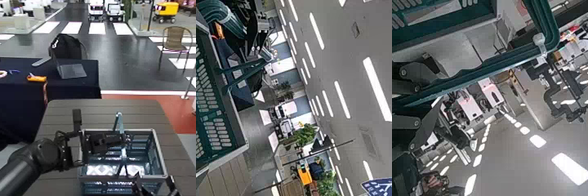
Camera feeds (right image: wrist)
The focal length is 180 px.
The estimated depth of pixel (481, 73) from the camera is 17.1 centimetres.
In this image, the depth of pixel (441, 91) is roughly 16.5 centimetres.
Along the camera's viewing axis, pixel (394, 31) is 38.0 centimetres out.
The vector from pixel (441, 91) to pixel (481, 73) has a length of 3.9 centimetres.
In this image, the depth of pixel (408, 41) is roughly 38.6 centimetres.
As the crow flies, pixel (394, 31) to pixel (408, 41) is 2.8 centimetres.
